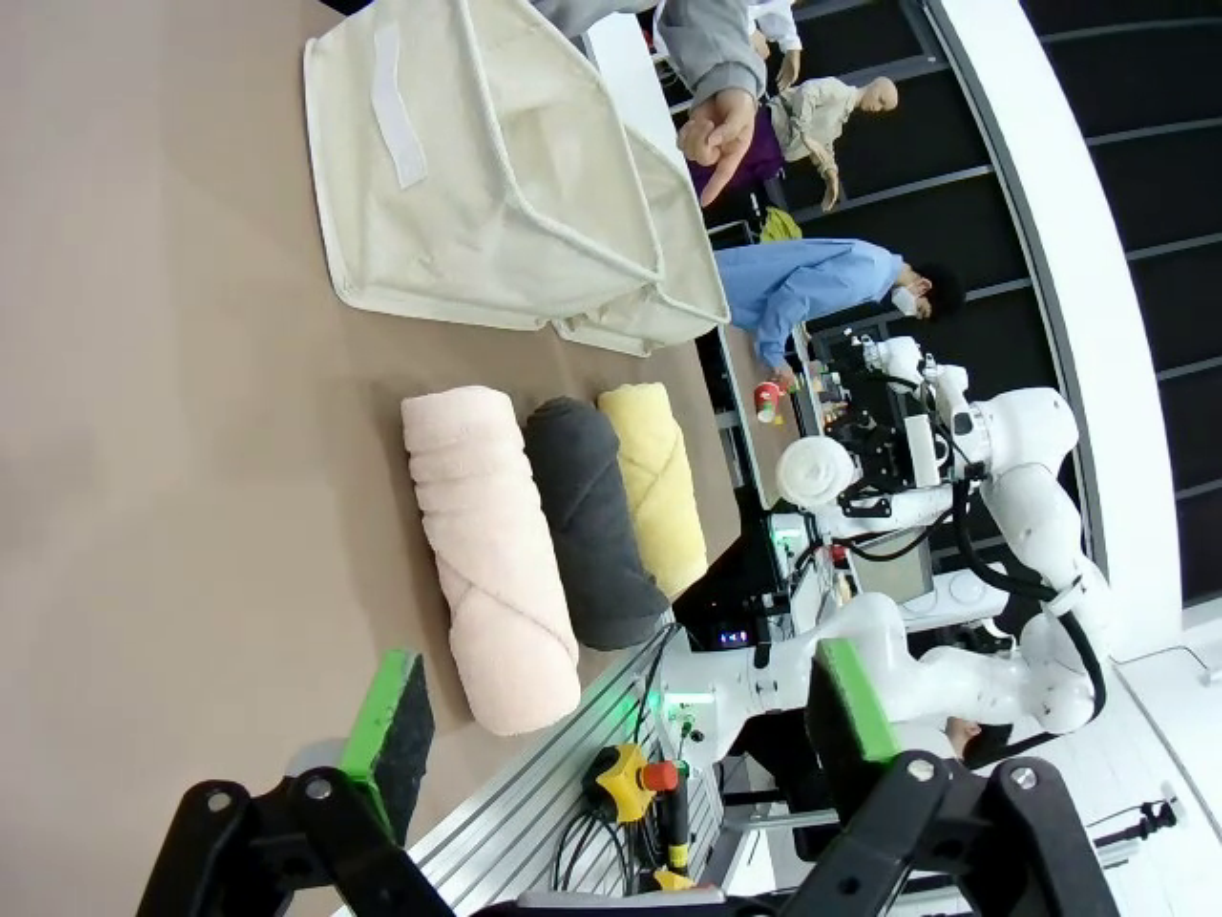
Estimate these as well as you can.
**gripper aperture needed for the pink towel at (x=485, y=526)?
a. 7.2 cm
b. 3.7 cm
c. 5.1 cm
d. 2.6 cm**
a. 7.2 cm

**Quick question, how long is the pink towel at (x=485, y=526)?
a. 95.9 cm
b. 34.8 cm
c. 57.8 cm
d. 21.0 cm**
d. 21.0 cm

**Looking at this photo, what's the depth of the dark grey towel at (x=617, y=602)?
a. 53.9 cm
b. 27.2 cm**
a. 53.9 cm

